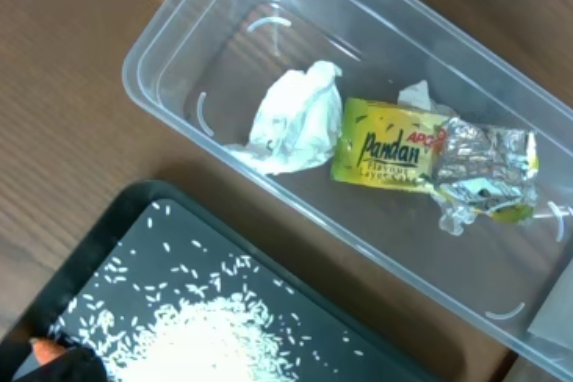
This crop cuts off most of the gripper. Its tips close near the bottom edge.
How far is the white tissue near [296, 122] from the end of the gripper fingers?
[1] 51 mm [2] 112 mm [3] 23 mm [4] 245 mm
4
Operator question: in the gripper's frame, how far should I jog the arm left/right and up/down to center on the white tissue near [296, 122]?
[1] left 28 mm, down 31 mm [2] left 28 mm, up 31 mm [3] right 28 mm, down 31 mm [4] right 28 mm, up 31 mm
1
